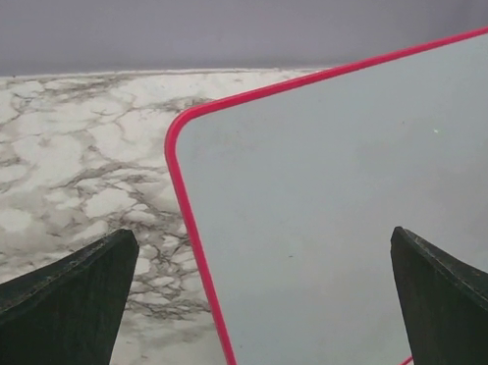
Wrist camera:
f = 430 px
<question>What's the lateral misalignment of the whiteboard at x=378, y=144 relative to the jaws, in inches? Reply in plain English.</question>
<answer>I need to move sideways to line up with the whiteboard at x=378, y=144, and the move is 3.4 in right.</answer>
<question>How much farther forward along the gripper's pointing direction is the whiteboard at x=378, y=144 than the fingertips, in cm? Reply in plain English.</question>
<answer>Along the gripper's pointing direction, the whiteboard at x=378, y=144 lies ahead of the fingertips by 16.6 cm.</answer>
